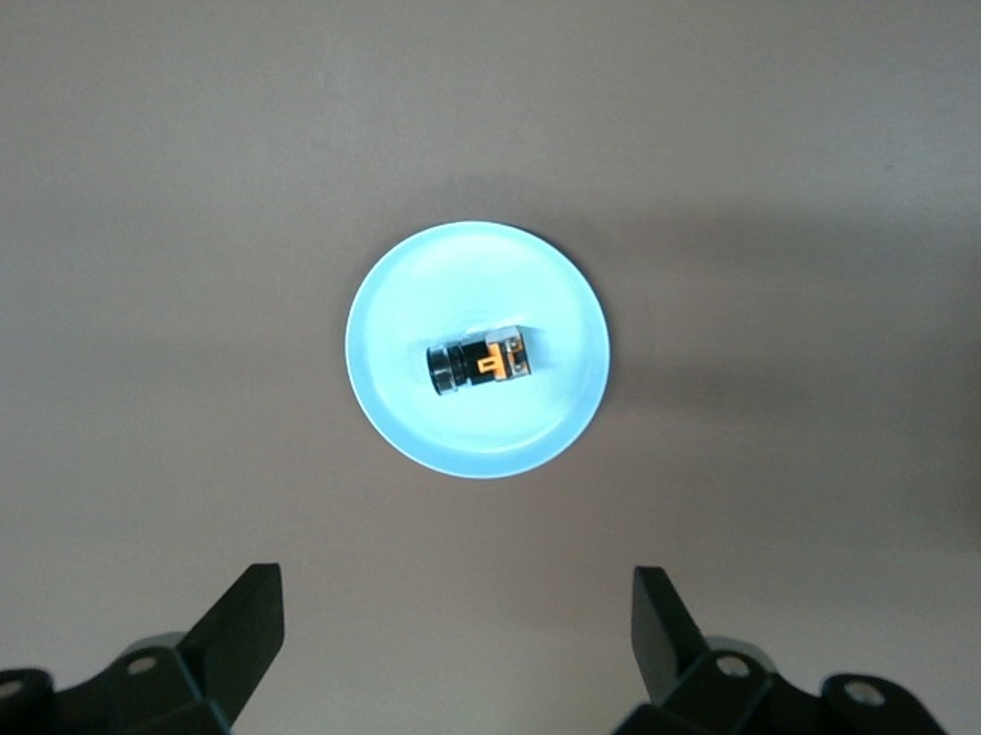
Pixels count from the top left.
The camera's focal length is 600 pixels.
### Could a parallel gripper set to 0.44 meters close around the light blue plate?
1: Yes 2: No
1

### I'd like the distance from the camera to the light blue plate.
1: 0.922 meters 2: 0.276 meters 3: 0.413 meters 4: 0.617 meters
3

